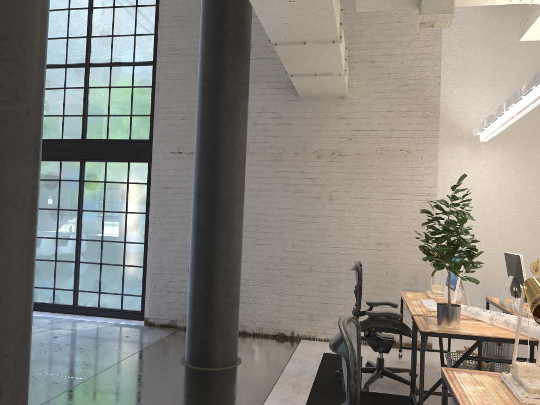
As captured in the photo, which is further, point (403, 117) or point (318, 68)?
point (403, 117)

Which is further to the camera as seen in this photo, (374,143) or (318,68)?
(374,143)

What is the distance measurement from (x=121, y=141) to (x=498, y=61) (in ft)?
16.2

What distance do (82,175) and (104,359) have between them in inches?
121

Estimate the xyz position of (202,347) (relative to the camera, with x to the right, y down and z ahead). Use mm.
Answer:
(-647, 1329, 4501)

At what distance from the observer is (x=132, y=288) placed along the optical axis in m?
6.56

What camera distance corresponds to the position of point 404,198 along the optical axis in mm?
5541

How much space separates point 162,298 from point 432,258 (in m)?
3.97

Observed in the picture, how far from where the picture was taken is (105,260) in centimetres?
666

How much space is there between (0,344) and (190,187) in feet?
14.8

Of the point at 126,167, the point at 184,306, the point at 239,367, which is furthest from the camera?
the point at 126,167

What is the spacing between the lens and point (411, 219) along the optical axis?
217 inches

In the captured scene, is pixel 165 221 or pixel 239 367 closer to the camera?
pixel 239 367

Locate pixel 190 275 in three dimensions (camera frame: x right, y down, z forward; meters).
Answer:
(-0.79, 0.65, 4.65)

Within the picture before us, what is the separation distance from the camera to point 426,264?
215 inches

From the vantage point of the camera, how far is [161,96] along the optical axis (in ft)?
20.4

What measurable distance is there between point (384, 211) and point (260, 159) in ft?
5.47

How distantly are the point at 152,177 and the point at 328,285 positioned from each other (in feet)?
8.85

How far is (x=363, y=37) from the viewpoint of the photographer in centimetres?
571

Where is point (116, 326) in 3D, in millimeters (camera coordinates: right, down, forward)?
(-1986, 1509, 6062)

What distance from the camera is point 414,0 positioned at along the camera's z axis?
344cm

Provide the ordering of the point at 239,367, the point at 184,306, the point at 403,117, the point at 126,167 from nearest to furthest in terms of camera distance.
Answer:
the point at 239,367
the point at 403,117
the point at 184,306
the point at 126,167

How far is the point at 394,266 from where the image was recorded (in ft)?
18.2
